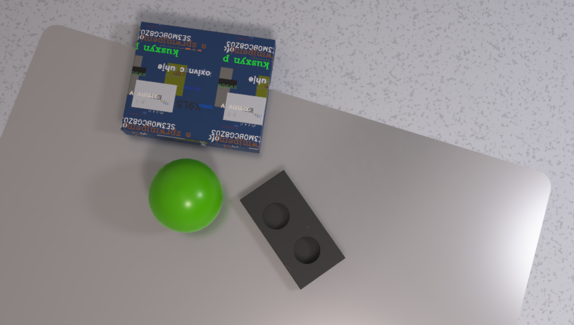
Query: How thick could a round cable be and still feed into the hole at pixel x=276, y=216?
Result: Roughly 2.1 cm.
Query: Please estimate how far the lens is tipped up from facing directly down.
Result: Roughly 10°.
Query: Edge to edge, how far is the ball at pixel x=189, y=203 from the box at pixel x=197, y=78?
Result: Roughly 1.8 cm.
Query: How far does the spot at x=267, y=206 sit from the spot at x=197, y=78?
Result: Roughly 11.6 cm.
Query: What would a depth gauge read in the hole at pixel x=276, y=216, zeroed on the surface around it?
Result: Roughly 0.6 cm.
